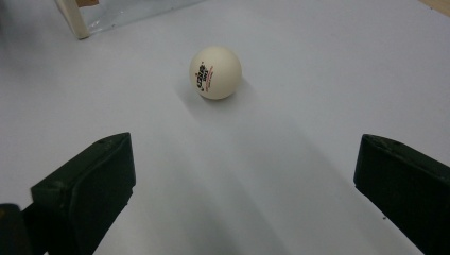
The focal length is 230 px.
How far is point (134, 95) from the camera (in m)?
0.186
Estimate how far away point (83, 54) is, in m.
0.207
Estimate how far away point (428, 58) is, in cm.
22.9
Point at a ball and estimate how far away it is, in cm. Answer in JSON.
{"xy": [214, 72], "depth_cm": 15.9}
